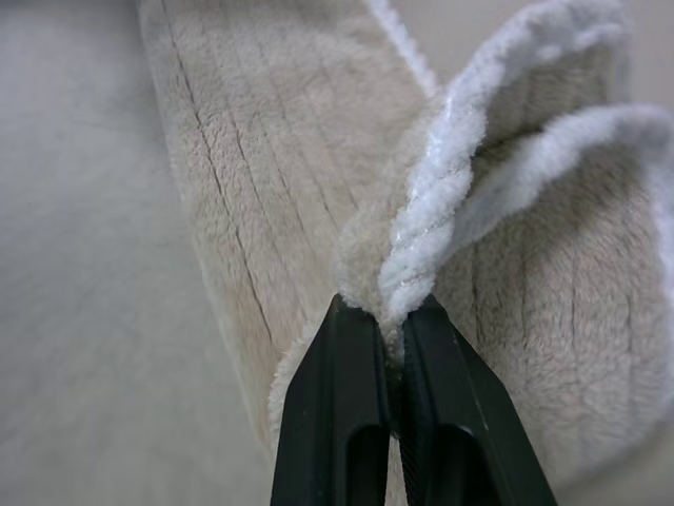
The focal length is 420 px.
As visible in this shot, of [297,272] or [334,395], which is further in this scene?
[297,272]

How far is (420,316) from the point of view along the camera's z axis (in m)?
0.071

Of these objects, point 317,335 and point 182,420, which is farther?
point 182,420

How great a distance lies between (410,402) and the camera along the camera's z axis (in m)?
0.066

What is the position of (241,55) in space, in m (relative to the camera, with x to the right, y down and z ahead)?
(-0.039, -0.084, 0.176)

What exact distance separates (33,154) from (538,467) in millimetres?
195

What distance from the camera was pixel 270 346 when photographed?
0.120m

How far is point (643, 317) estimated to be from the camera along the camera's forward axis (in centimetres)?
9.8

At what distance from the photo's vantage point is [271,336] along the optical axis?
0.391 ft

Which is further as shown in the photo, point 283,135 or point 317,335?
point 283,135

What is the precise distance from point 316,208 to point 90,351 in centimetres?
9.0

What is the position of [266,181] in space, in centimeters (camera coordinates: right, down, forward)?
(-2.3, -2.5, 14.4)

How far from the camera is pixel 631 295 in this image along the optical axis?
9.9 cm

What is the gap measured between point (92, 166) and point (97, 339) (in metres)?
0.069

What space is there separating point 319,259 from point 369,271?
4.5 centimetres

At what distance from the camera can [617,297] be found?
9.9 centimetres

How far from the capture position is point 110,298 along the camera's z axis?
0.473ft

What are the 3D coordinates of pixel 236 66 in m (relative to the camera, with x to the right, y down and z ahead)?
(-0.040, -0.078, 0.173)

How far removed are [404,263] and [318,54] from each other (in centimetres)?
13.7

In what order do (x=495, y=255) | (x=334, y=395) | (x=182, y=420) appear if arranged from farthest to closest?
(x=182, y=420), (x=495, y=255), (x=334, y=395)

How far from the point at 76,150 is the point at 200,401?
112 millimetres

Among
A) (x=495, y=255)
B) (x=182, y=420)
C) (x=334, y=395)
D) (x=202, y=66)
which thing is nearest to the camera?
(x=334, y=395)

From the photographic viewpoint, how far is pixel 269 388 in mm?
126
